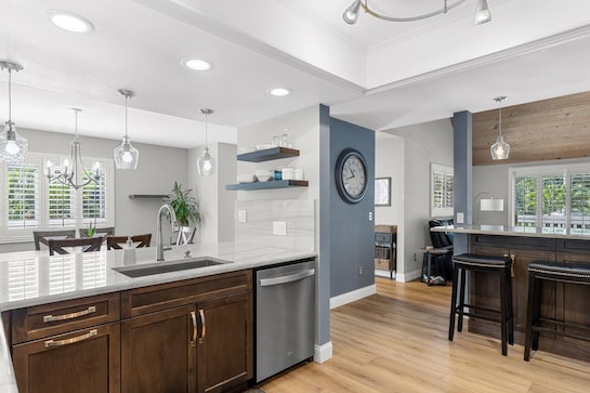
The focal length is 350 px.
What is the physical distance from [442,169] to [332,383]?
5469 mm

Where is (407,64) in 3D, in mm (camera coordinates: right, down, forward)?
(853, -1000, 2666)

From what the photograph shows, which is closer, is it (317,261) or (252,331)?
(252,331)

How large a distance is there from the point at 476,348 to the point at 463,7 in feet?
9.12

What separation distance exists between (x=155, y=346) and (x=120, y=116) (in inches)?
148

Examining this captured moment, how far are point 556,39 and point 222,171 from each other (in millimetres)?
5644

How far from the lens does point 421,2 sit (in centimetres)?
221

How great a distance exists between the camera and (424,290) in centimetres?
512

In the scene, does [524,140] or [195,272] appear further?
[524,140]

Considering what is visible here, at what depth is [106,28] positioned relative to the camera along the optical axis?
5.81 ft

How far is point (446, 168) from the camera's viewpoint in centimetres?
707

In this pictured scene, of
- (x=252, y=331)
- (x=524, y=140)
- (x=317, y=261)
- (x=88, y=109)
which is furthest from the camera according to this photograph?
(x=524, y=140)

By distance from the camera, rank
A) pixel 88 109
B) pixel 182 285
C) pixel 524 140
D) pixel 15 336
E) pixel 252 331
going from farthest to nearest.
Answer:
pixel 524 140 > pixel 88 109 > pixel 252 331 > pixel 182 285 > pixel 15 336

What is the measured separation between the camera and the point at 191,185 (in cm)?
743

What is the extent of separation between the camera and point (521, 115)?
22.4 ft

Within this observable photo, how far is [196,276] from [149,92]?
1607mm

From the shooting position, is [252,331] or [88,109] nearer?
[252,331]

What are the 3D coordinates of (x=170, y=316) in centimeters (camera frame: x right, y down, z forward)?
(-73, 70, 199)

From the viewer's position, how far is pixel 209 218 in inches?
277

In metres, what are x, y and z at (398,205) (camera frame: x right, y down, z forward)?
(1.72, 0.15, 5.75)

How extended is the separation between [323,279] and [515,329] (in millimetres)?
1859

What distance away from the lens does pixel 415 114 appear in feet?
12.2

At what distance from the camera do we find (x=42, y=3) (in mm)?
1560
